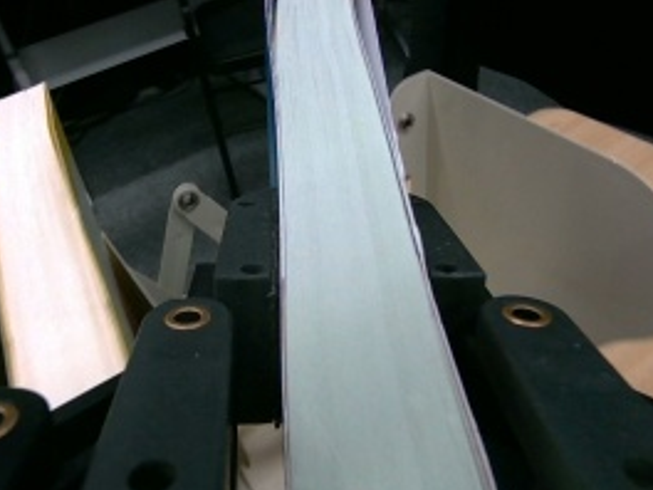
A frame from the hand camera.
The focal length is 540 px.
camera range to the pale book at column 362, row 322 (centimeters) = 7.4
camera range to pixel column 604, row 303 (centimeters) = 21.7
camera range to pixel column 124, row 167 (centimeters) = 173.5
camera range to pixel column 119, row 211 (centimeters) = 156.3
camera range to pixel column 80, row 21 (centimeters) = 165.8
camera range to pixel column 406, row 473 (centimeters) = 6.0
